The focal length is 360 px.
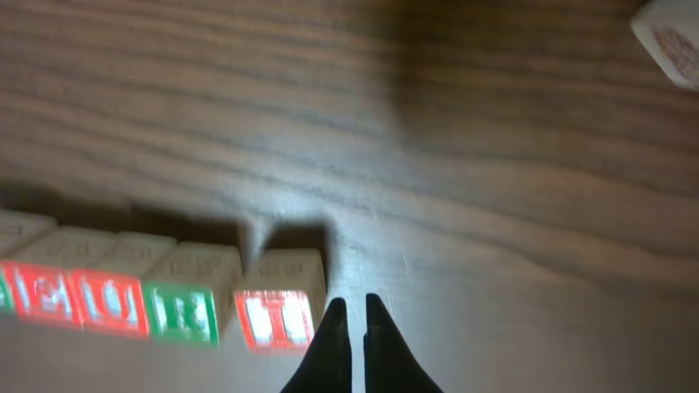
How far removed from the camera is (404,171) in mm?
141

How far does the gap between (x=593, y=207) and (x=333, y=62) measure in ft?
0.38

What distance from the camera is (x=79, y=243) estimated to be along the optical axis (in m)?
0.16

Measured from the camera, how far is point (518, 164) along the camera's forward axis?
135 millimetres

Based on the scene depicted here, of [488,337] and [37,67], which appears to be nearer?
[37,67]

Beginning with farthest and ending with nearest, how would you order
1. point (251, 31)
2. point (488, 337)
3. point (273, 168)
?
point (488, 337) > point (273, 168) > point (251, 31)

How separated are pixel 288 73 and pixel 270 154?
33mm

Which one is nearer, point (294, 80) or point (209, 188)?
point (294, 80)

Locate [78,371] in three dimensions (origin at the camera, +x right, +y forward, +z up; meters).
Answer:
(-0.164, 0.215, -0.108)

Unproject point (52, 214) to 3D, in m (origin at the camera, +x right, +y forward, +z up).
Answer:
(-0.140, 0.168, -0.009)

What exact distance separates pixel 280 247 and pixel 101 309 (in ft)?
0.26

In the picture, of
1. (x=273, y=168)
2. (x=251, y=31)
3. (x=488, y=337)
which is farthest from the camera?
(x=488, y=337)

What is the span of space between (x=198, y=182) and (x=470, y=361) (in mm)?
157

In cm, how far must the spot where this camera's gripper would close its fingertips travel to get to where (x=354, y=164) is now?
6.7

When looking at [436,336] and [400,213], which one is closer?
[400,213]

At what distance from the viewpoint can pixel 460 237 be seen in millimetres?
150

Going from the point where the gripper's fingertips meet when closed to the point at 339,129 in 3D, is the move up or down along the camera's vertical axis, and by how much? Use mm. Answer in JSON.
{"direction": "up", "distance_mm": 60}

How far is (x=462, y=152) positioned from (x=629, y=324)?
0.12 metres

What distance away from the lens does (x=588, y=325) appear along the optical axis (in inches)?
6.35

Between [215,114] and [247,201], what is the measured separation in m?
0.04

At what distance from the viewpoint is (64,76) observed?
140 millimetres

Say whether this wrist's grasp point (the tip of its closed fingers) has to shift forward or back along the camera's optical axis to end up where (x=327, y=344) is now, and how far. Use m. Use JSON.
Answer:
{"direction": "back", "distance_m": 0.026}

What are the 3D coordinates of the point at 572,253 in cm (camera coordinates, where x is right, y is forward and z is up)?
(9.5, 14.8, -2.5)

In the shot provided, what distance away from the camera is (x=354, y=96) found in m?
0.13

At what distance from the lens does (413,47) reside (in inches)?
4.83

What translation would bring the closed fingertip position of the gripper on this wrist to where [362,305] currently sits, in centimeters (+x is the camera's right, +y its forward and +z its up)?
(0.8, 7.6, -1.8)

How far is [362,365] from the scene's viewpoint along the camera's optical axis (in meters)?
0.19
